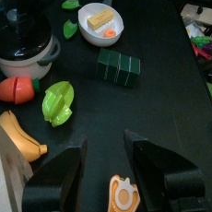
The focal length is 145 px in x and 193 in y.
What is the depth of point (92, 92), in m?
0.306
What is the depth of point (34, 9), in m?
0.221
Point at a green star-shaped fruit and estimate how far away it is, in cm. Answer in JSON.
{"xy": [58, 101], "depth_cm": 23.8}
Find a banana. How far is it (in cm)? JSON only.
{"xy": [20, 135], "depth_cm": 21.8}
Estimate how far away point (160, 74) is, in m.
0.356
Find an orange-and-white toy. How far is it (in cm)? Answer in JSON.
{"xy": [122, 202], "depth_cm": 21.0}
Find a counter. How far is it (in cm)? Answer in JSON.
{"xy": [159, 99], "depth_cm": 32.5}
